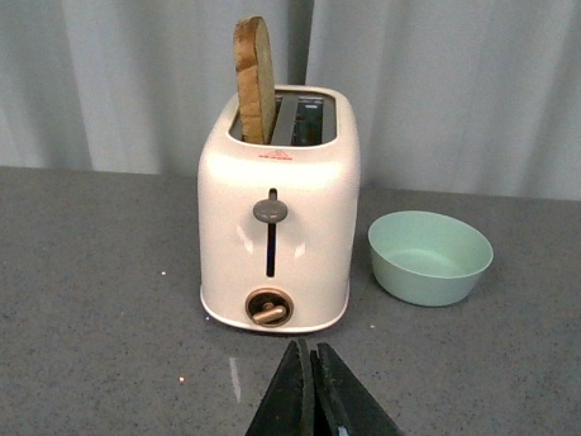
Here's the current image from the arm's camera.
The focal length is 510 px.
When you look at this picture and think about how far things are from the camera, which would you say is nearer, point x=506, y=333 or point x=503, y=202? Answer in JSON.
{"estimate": "point x=506, y=333"}

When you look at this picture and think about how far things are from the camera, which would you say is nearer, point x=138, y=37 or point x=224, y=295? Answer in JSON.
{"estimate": "point x=224, y=295"}

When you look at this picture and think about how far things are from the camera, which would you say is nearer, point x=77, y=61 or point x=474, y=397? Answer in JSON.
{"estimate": "point x=474, y=397"}

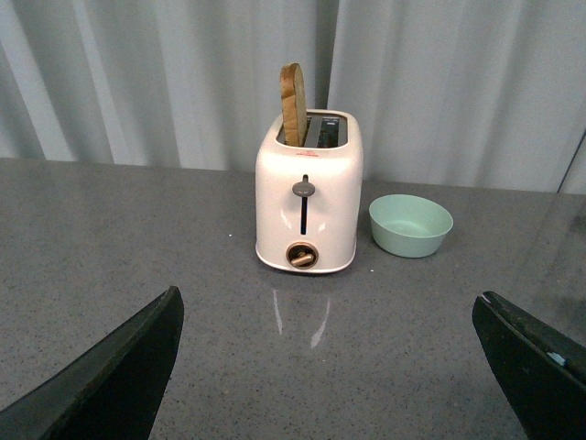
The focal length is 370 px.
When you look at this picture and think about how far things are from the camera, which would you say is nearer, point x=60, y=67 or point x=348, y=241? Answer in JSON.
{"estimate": "point x=348, y=241"}

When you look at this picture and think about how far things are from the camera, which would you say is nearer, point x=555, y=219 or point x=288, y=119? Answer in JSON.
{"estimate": "point x=288, y=119"}

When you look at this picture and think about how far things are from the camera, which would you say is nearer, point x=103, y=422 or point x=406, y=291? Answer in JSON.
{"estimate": "point x=103, y=422"}

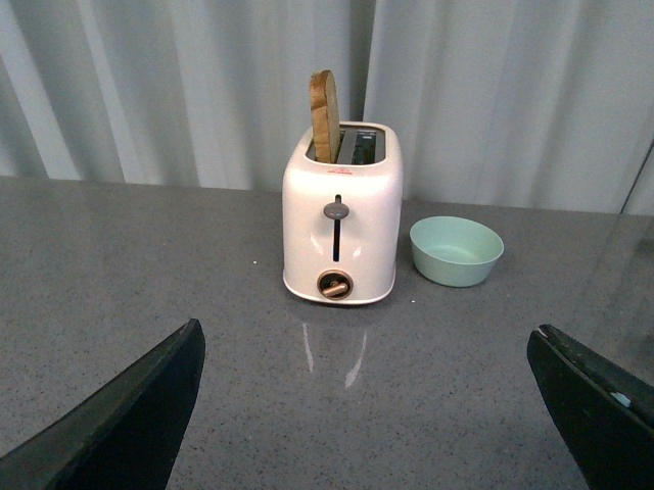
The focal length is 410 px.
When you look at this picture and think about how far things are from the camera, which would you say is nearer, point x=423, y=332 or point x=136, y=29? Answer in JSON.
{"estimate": "point x=423, y=332"}

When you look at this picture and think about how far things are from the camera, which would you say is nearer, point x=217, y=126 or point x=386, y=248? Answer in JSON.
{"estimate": "point x=386, y=248"}

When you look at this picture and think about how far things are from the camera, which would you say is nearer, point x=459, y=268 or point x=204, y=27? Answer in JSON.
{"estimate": "point x=459, y=268"}

